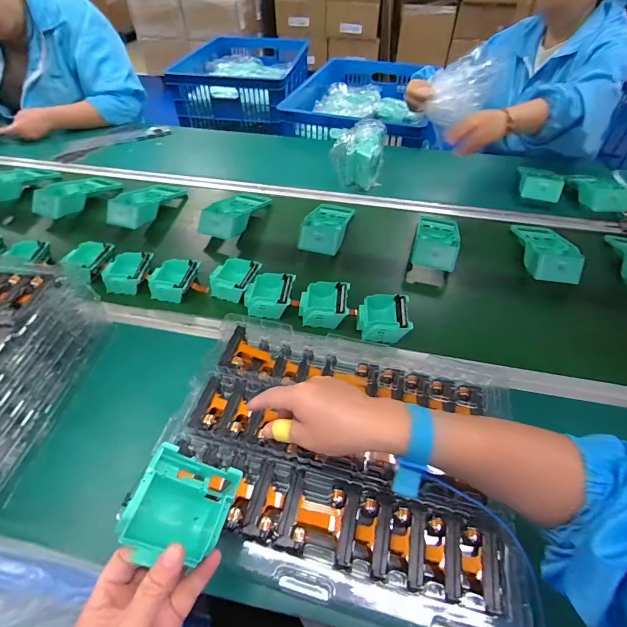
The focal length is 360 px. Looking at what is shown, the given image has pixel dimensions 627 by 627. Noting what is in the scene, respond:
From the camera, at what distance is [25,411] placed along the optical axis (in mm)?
435

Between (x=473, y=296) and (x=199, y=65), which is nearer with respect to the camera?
(x=473, y=296)

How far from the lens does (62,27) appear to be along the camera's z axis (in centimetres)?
104.6

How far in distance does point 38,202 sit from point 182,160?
1.411 feet

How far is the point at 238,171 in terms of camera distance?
108.6cm

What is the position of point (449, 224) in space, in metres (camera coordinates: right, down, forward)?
(0.303, -0.198, 0.792)

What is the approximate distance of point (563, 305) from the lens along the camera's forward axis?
0.689m

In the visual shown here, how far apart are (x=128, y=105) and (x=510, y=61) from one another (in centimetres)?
124.7

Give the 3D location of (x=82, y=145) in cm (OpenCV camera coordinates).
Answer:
(-72.6, -52.9, 111.7)

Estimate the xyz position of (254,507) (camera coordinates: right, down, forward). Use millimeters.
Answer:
(-58, 193, 354)

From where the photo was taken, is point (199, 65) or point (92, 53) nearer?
point (92, 53)

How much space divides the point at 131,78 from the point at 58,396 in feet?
3.858

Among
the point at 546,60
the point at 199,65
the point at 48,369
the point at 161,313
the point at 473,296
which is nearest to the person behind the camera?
the point at 48,369

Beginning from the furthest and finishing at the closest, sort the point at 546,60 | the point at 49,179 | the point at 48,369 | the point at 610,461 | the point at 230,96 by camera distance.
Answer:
the point at 230,96 > the point at 546,60 > the point at 49,179 > the point at 48,369 > the point at 610,461

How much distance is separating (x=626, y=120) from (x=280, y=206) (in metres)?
2.248

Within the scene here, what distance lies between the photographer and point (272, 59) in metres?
2.026

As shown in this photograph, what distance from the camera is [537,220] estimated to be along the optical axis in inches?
31.74

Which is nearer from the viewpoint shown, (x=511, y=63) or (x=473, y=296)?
(x=473, y=296)

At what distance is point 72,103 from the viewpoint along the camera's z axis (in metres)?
1.119

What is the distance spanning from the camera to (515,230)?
0.780 metres

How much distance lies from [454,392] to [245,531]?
0.985ft

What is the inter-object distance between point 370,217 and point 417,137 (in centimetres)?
43.8

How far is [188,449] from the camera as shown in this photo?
38.9 centimetres
